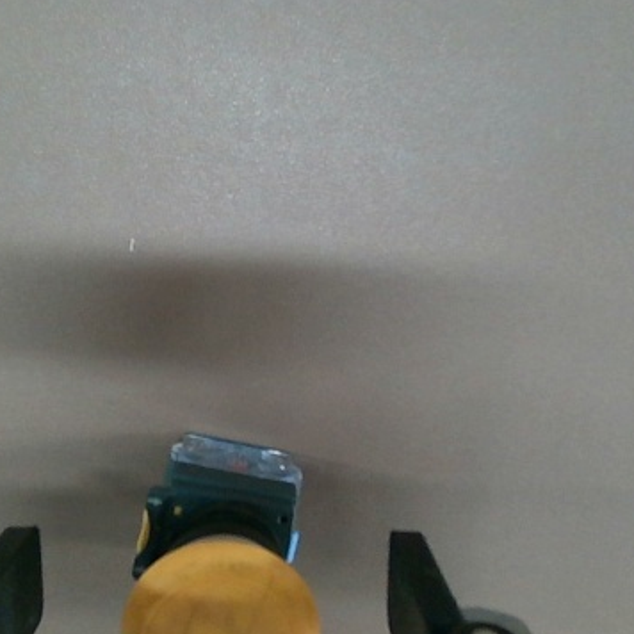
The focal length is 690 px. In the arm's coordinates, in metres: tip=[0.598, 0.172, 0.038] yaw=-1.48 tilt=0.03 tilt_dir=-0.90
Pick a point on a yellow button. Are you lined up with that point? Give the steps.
Yellow button: pixel (221, 627)
Spot straight below the gripper: (220, 556)
Error right in the image ≈ 0.001 m
Error up in the image ≈ 0.002 m
Image right, in the arm's axes = (cos(yaw), sin(yaw)) = (cos(-1.48), sin(-1.48)) = (0.091, -0.996)
Image up, in the arm's axes = (-sin(yaw), cos(yaw)) = (0.996, 0.091)
Move = error right · image right + error up · image up = 0.001 · (0.091, -0.996) + 0.002 · (0.996, 0.091) = (0.002, -0.001) m
New position = tip + move = (0.598, 0.172) + (0.002, -0.001) = (0.600, 0.171) m
Length of the move = √(0.002² + (-0.001)²) = 0.002 m
Lined up (within 0.02 m)? 0.002 < 0.02, so yes
